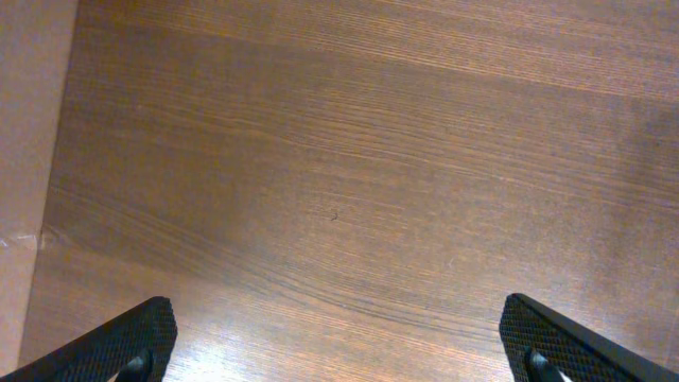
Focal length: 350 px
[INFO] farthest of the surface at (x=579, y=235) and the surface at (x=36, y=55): surface at (x=36, y=55)
